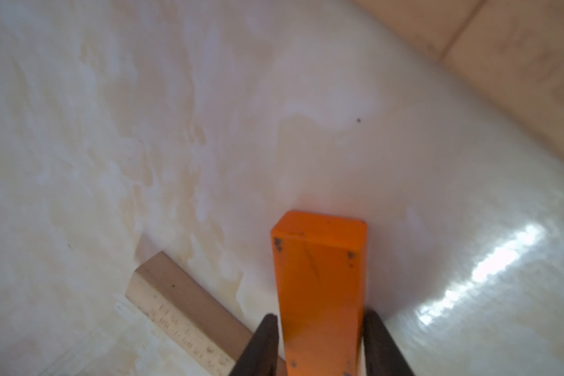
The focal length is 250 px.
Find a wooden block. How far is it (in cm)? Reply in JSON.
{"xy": [318, 244], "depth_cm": 7.2}
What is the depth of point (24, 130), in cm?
12.5
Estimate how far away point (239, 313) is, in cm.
12.2
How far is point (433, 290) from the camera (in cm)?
8.3
